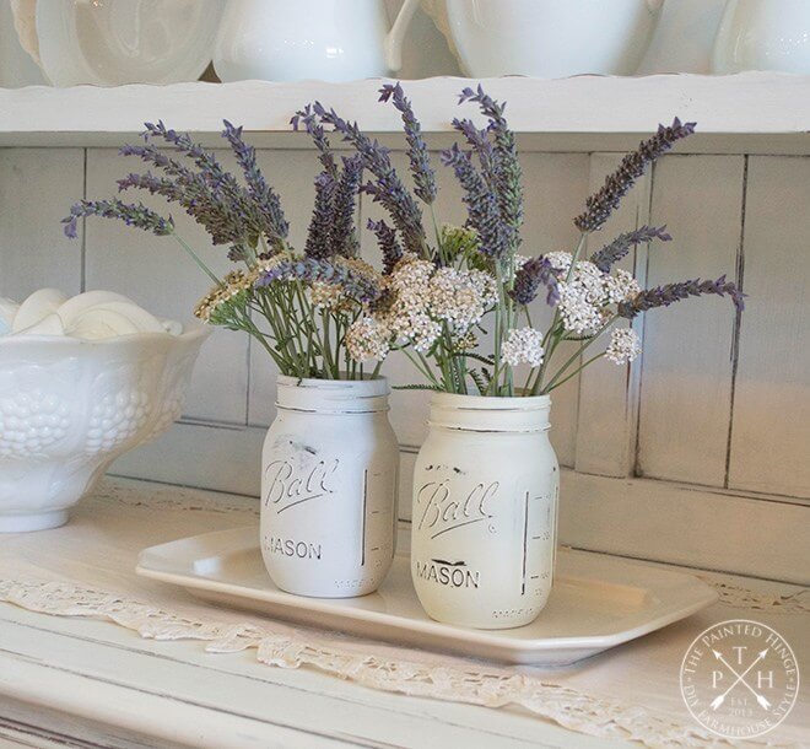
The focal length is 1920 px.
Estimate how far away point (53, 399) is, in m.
1.26
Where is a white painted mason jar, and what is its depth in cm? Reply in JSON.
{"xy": [485, 511], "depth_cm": 104.8}
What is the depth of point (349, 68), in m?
1.20
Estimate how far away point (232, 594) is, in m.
1.13
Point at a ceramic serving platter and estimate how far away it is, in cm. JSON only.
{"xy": [398, 610], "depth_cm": 110.8}
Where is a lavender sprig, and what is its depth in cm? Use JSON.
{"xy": [383, 181], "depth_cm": 104.5}
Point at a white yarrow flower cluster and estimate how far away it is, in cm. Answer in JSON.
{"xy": [425, 306], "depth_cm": 104.1}
